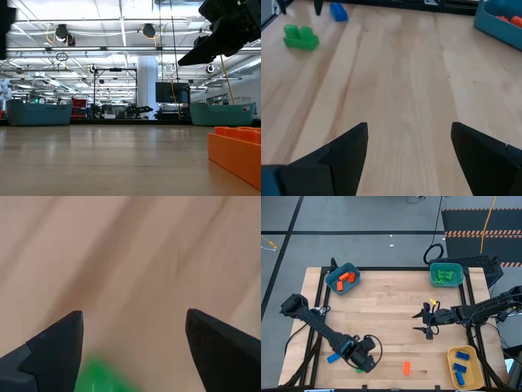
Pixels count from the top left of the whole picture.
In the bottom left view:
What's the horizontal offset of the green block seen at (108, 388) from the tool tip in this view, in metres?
0.012 left

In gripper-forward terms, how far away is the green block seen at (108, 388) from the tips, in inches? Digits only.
1.9

